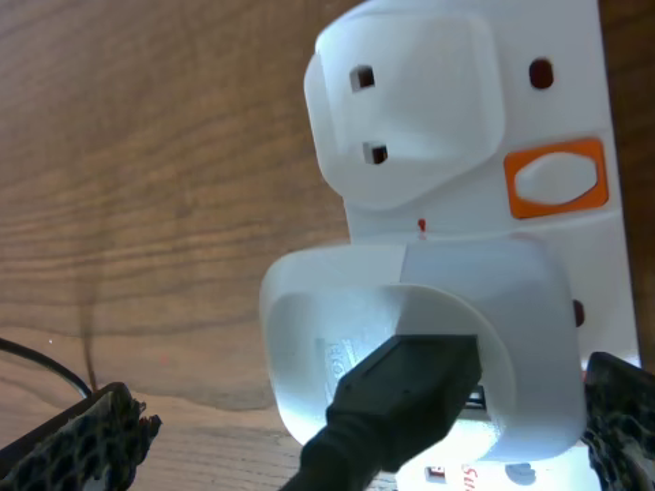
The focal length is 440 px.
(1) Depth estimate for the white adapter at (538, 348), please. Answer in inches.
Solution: 2.9 in.
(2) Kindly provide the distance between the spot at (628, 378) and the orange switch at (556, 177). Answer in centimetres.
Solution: 4.4 cm.
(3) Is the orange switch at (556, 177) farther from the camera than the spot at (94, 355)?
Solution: No.
